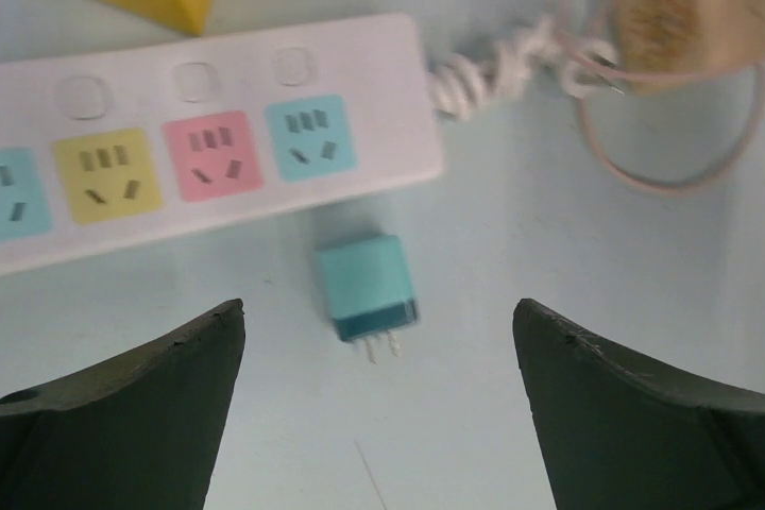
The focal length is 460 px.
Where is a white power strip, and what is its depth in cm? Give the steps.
Location: (184, 128)
Edge pixels: (155, 47), (188, 232)
Apparent size = √((188 - 155)² + (232 - 47)²) = 188 px
Real size ≈ 7.6 cm
Depth = focal length × real size / apparent size = 460 × 7.6 / 188 = 18.6 cm
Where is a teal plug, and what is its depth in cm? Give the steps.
Location: (367, 285)
Edge pixels: (328, 311), (414, 289)
Apparent size = √((414 - 328)² + (311 - 289)²) = 89 px
Real size ≈ 4.2 cm
Depth = focal length × real size / apparent size = 460 × 4.2 / 89 = 21.7 cm
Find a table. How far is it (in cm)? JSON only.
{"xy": [471, 372], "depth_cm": 26.1}
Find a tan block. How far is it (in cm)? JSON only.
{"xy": [699, 32], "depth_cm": 22.0}
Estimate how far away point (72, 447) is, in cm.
6.7
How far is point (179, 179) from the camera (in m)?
0.19
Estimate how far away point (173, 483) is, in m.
0.10
